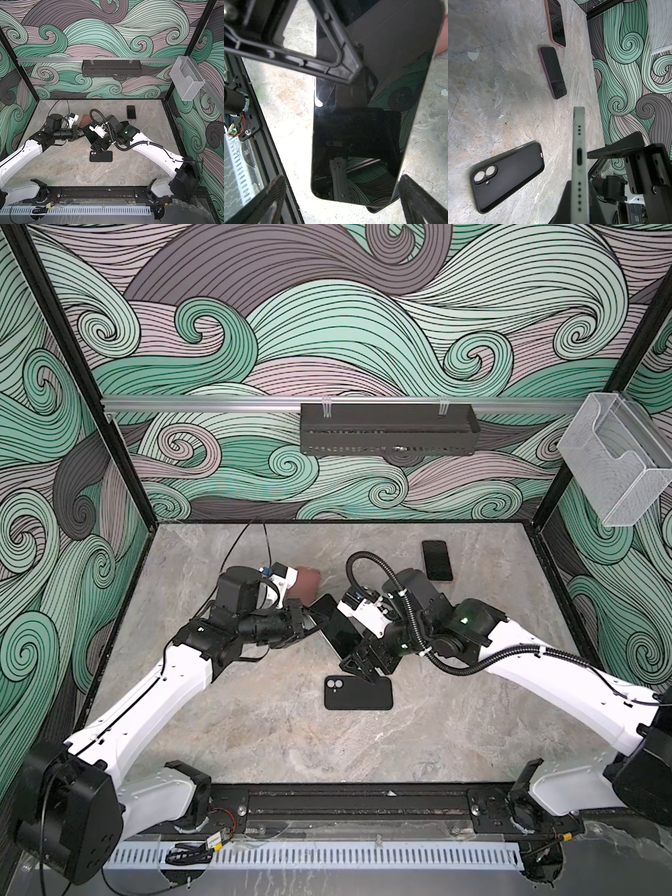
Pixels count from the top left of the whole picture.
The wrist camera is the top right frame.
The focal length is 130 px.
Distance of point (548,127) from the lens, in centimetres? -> 37.8 centimetres
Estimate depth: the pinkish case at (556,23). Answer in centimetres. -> 44.1 centimetres
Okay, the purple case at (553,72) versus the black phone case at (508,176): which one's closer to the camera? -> the black phone case
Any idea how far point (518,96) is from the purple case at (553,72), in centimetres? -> 14.4 centimetres
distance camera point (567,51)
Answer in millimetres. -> 492 millimetres
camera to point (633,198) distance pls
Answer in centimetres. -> 36.5 centimetres
